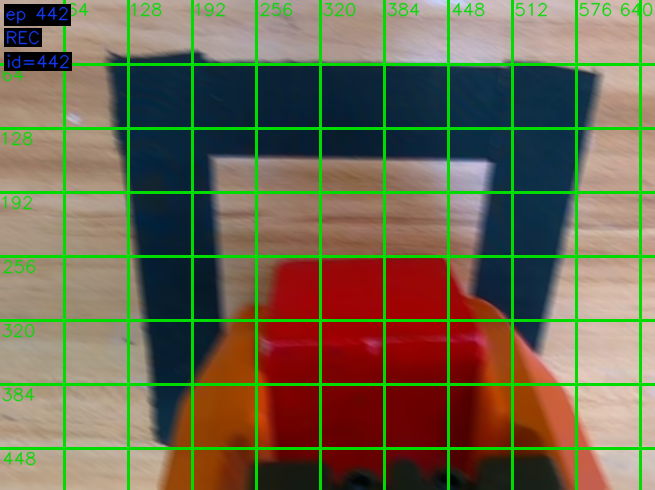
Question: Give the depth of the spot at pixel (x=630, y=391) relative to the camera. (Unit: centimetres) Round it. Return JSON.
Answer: {"value_cm": 16}

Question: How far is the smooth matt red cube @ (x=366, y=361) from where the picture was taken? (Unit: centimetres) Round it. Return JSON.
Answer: {"value_cm": 10}

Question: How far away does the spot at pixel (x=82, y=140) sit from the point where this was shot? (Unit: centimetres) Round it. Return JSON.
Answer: {"value_cm": 13}

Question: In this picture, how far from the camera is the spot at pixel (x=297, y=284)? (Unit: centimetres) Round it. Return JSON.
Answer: {"value_cm": 13}

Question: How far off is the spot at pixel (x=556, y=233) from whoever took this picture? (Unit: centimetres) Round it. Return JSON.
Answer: {"value_cm": 14}

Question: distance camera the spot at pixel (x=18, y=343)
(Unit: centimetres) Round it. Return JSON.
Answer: {"value_cm": 15}

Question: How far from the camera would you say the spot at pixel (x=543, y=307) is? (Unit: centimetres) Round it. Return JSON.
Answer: {"value_cm": 15}

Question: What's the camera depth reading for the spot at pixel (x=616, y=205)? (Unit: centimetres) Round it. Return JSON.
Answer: {"value_cm": 14}

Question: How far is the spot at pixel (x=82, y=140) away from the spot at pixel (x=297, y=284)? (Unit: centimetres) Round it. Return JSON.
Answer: {"value_cm": 6}

